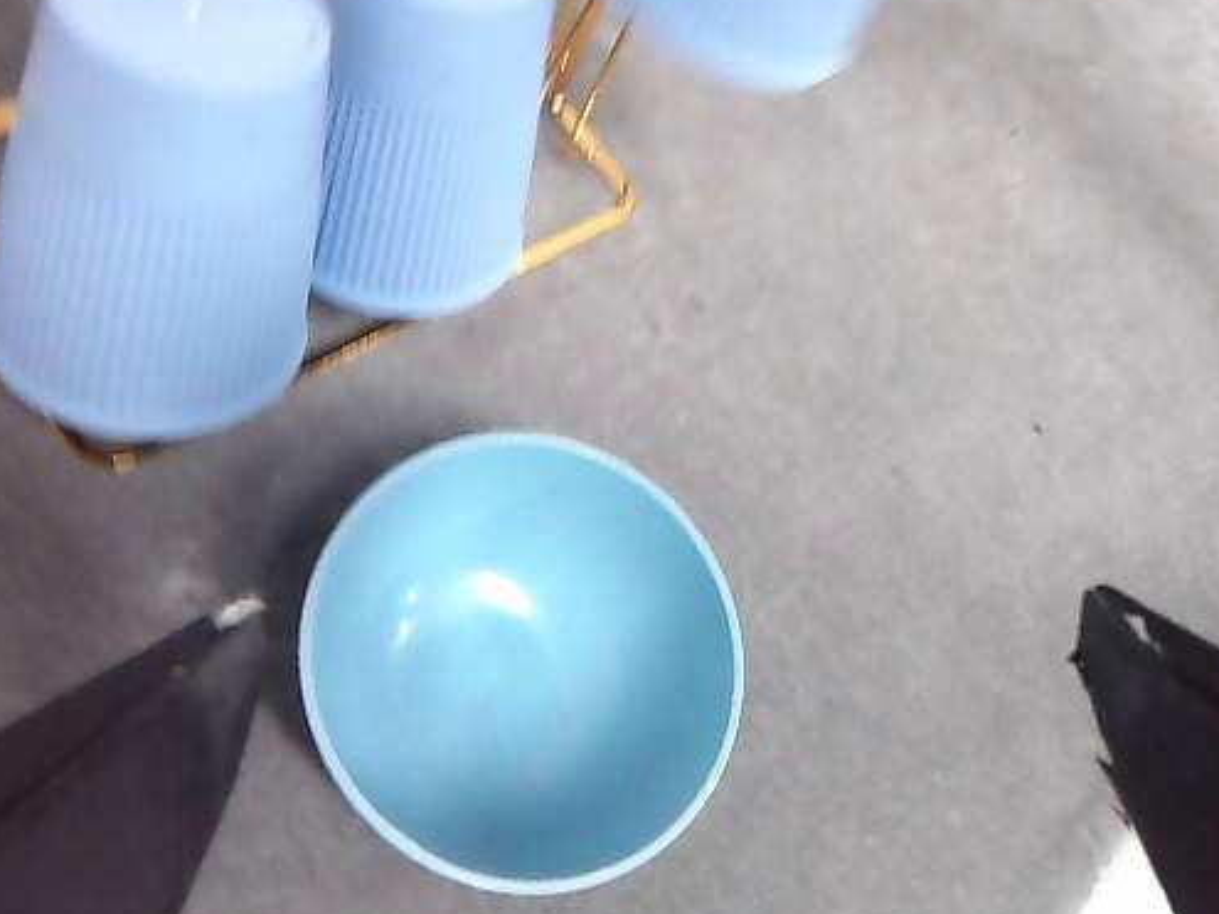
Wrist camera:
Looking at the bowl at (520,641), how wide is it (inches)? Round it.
5 in
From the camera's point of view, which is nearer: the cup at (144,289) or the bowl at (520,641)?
the cup
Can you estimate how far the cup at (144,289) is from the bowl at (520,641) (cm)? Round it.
15 cm
